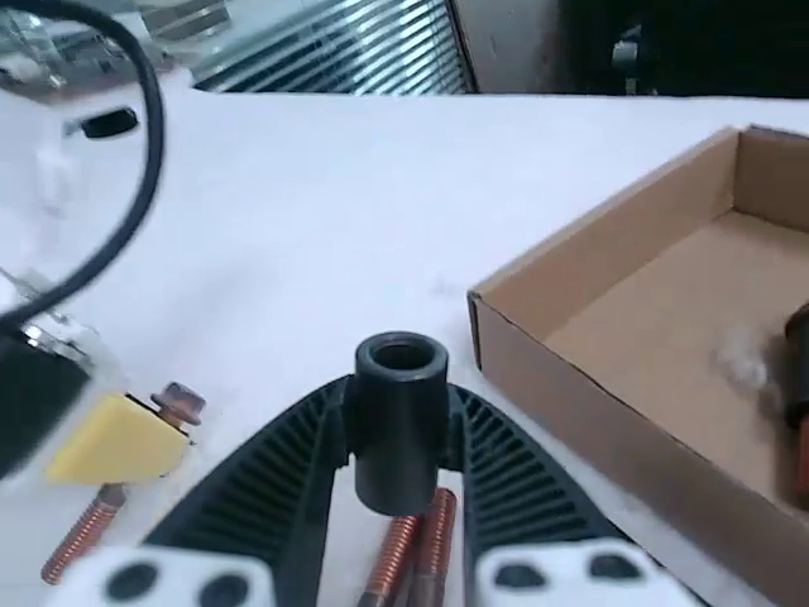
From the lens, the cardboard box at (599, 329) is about 10 inches away.
